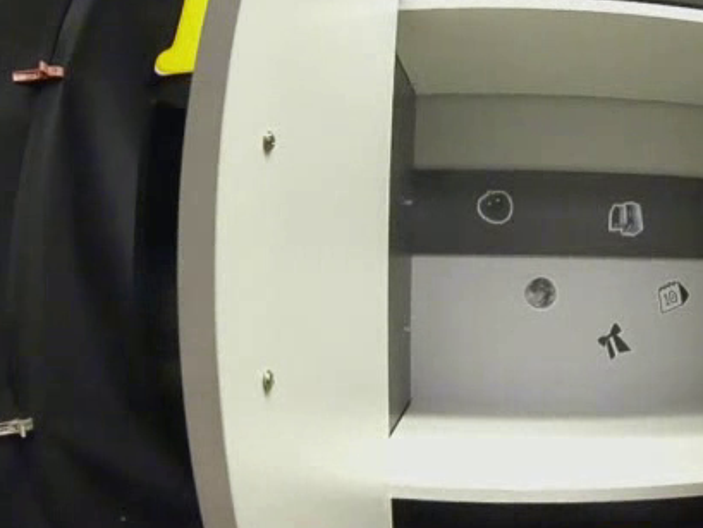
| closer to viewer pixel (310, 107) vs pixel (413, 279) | pixel (310, 107) |
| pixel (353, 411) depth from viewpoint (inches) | 12.9 |
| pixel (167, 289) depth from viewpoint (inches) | 37.9 |
